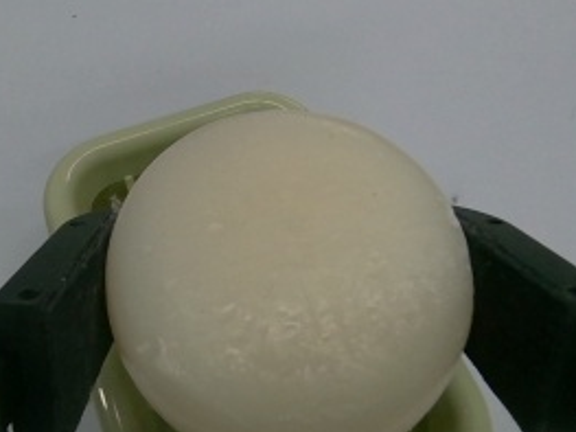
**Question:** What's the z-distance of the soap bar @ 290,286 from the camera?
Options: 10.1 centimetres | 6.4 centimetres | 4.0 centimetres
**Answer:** 6.4 centimetres

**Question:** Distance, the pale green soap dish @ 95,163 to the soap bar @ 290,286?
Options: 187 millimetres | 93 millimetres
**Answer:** 93 millimetres

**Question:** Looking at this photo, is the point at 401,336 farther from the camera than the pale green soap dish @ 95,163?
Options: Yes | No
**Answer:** No

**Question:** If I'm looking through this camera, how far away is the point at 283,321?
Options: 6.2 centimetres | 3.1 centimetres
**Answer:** 6.2 centimetres

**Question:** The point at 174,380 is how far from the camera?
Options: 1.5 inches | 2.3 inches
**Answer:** 2.3 inches

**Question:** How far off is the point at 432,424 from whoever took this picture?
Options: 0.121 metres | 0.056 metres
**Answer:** 0.121 metres

